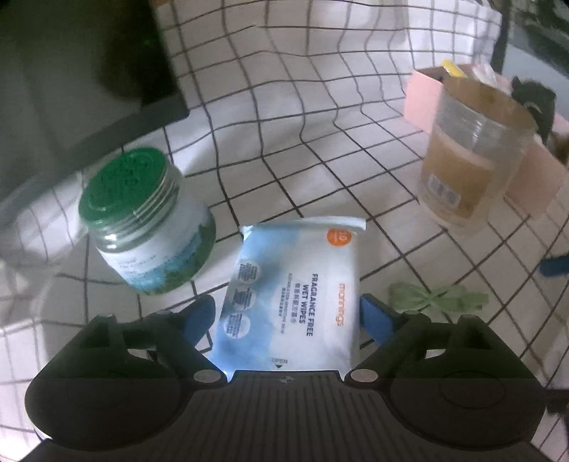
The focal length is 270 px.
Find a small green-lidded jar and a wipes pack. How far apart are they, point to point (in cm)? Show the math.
Small green-lidded jar: at (141, 215), depth ≈ 13.0 cm
Wipes pack: at (291, 311), depth ≈ 14.0 cm
Offset across the image ≈ 9.6 cm
Depth offset = 14.0 − 13.0 = 1.0 cm
Distance = √(offset across the image² + depth offset²) = √(9.6² + 1.0²) = 9.7 cm
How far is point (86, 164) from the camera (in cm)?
14.7
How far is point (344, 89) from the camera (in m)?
0.278
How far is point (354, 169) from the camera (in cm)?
23.6
